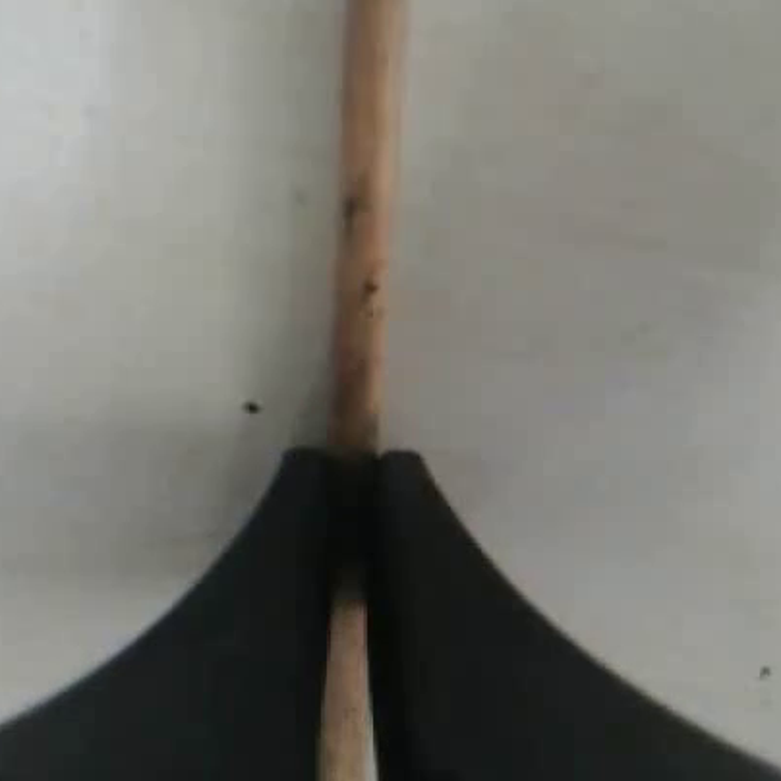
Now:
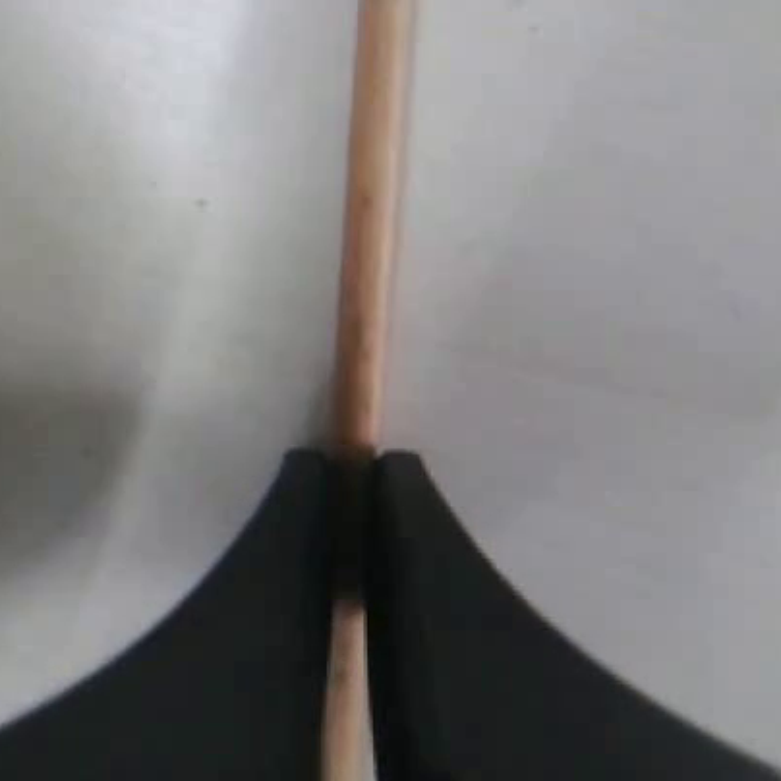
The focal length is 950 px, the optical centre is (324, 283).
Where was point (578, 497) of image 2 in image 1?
out of view
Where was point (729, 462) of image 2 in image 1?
[83, 600]
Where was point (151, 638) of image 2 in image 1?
on the gripper
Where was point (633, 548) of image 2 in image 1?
[11, 687]
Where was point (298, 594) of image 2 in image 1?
on the gripper
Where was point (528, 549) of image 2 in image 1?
out of view
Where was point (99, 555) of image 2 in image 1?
out of view
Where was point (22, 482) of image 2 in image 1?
out of view
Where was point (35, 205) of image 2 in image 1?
out of view
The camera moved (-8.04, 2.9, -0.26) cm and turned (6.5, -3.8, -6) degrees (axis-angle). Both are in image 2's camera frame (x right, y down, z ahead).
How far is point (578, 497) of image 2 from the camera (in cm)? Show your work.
Same point in image 1: out of view, so can't triangulate
Depth ≈ 12.6 cm
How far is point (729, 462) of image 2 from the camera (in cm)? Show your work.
Same point in image 1: (83, 600)
Lens distortion: small
Corrected for the turn = (83, 600) rotated by (-6.5, 3.8, 6) degrees = (102, 694)
Shift in x = 102 - 729 = -627 px
Pixels from centre = 102 - 324 = -222 px
Depth = (focal length * move right - pixels from centre * move ahead) / shift = (950 * (-8.04) - (-222) * (-0.26)) / (-627) = (-7638 - 57.72) / (-627) = -7695.72 / (-627) = 12.3 cm
